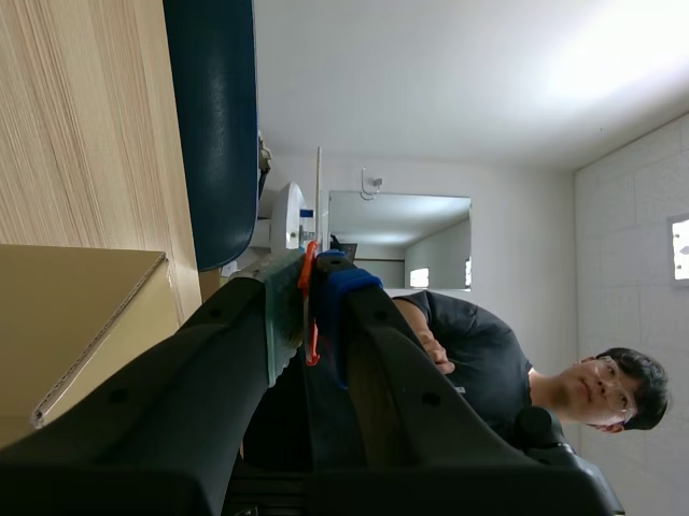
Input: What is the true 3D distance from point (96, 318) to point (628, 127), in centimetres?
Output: 246.4cm
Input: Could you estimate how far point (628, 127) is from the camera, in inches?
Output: 80.2in
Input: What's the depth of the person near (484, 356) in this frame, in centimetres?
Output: 99.8cm
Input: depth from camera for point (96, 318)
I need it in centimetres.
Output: 15.2cm
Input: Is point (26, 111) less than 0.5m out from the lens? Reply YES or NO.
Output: YES
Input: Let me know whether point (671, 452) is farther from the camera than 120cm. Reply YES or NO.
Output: YES
